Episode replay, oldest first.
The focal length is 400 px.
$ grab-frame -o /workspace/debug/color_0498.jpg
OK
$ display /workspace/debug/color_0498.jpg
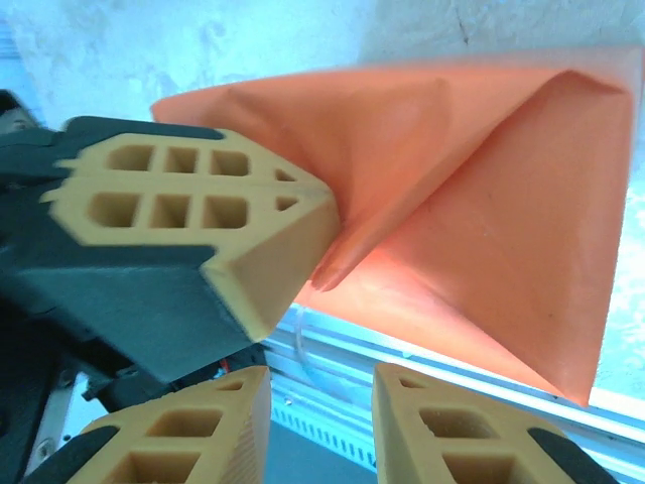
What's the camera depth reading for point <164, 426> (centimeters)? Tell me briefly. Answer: Maybe 7.0 cm.
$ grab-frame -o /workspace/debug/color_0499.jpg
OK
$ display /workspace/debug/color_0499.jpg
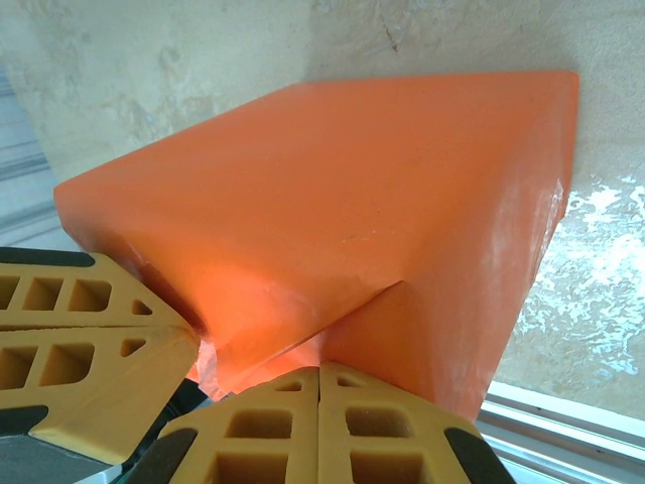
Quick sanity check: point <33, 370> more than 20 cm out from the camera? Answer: Nope.
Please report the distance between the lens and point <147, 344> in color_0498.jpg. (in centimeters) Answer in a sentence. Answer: The depth is 9.3 cm.
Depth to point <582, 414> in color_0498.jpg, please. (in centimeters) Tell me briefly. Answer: Looks like 25.3 cm.
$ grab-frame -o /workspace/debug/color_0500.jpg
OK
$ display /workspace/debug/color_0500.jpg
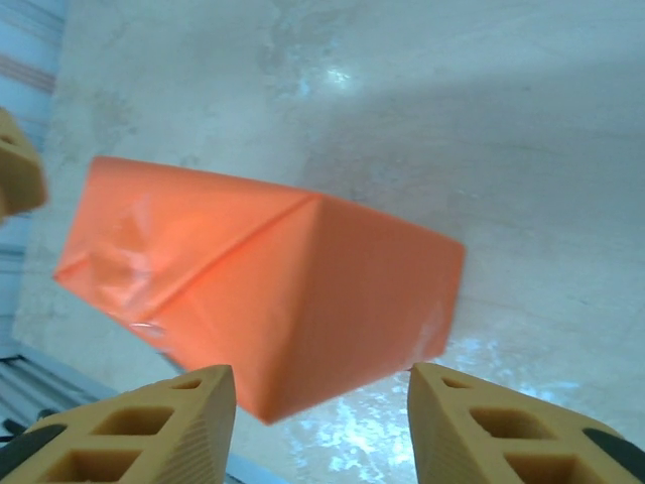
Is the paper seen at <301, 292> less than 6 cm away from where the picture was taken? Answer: Nope.
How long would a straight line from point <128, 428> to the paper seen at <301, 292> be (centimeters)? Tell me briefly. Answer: roughly 5.8 cm
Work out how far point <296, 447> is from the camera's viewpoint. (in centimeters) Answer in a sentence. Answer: The camera is 28.6 cm from point <296, 447>.
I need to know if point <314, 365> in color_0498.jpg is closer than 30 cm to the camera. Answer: Nope.
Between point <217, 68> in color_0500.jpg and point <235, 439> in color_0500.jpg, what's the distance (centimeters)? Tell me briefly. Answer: Close to 34.7 cm.
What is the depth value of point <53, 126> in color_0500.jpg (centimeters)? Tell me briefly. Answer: Somewhere near 63.0 cm.
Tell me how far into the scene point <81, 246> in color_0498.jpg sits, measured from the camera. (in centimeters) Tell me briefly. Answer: Maybe 7.6 cm.
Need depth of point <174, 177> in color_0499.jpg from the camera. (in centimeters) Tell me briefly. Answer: Close to 12.5 cm.
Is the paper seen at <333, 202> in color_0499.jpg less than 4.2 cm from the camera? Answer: Nope.
